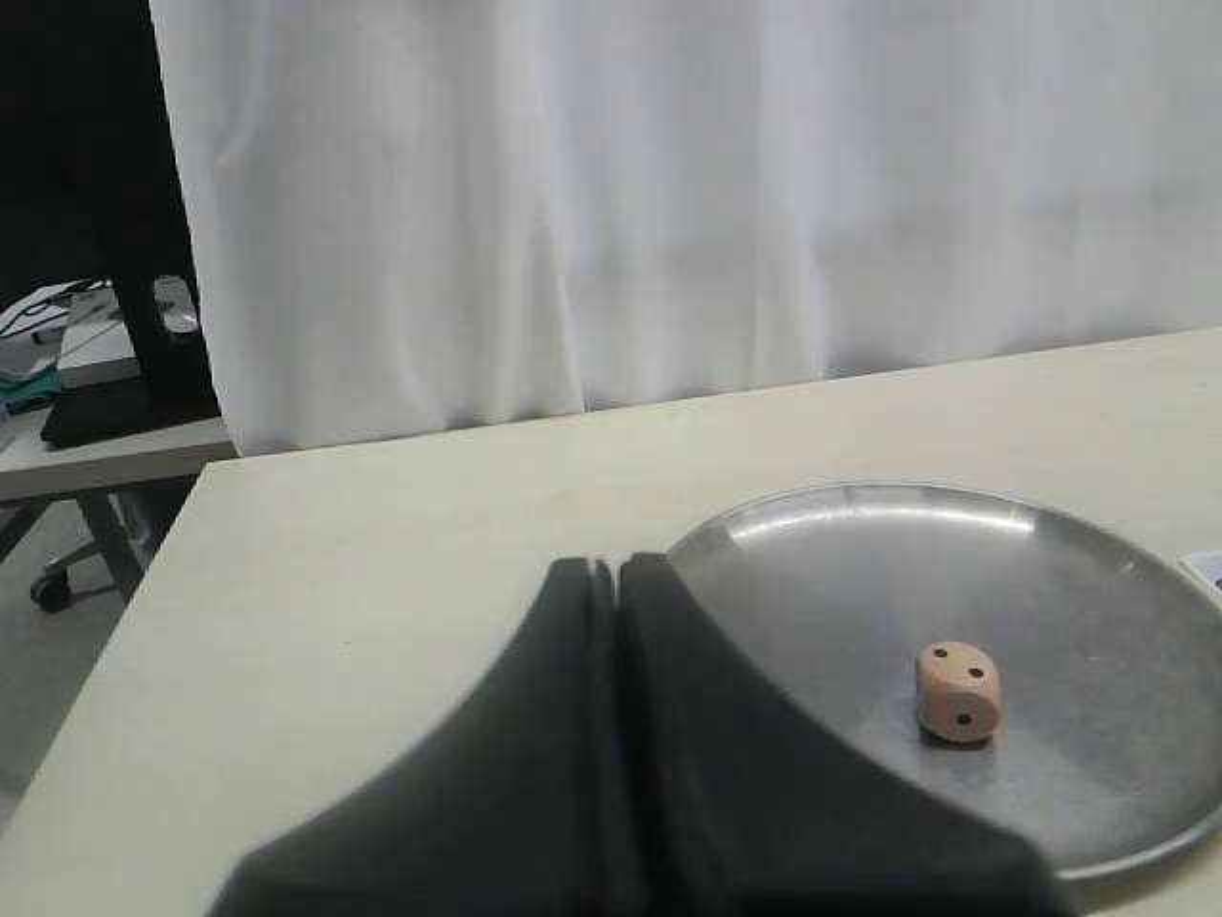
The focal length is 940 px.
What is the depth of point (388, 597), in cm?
50.7
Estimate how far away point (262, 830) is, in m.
0.371
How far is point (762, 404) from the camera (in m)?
0.690
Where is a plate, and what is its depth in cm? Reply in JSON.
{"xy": [1087, 574], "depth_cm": 46.7}
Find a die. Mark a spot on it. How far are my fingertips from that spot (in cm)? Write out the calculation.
Where the fingertips would meet: pixel (620, 666), depth ≈ 12.0 cm
Die: pixel (955, 690), depth ≈ 37.1 cm
Forward = object depth - fingertip depth = 37.1 - 12.0 = 25.1 cm
Right of the fingertips ≈ 13.5 cm
Down from the fingertips ≈ 7.6 cm
Distance = sqrt(forward^2 + right^2 + down^2) = sqrt(25.1^2 + 13.5^2 + 7.6^2) = 29.5 cm
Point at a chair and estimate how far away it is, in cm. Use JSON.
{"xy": [54, 591], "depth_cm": 166.5}
